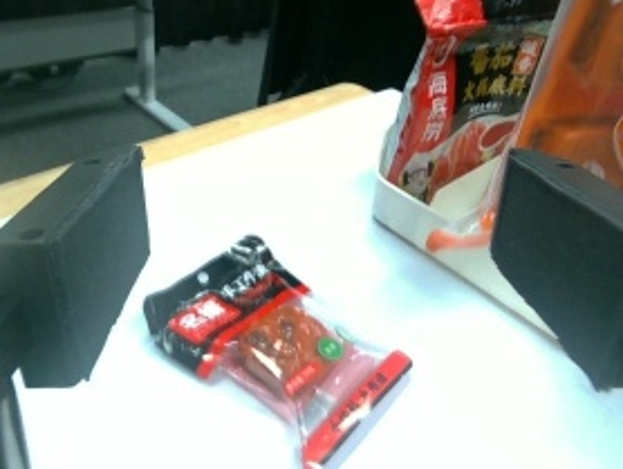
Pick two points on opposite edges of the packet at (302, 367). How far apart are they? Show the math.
True span ≈ 15.6 cm
Endpoints: (189, 276), (370, 423)
Span in pixels = √((370 - 189)² + (423 - 276)²) = 233 px
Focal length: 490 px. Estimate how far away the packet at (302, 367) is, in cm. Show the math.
Distance = focal length · true span / span in pixels = 490 · 15.6 / 233 = 32.8 cm
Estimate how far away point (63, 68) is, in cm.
211.8
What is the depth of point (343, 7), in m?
1.558
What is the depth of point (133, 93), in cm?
201.5
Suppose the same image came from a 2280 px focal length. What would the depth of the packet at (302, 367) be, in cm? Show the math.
Distance = focal length · true span / span in pixels = 2280 · 15.6 / 233 = 152.7 cm
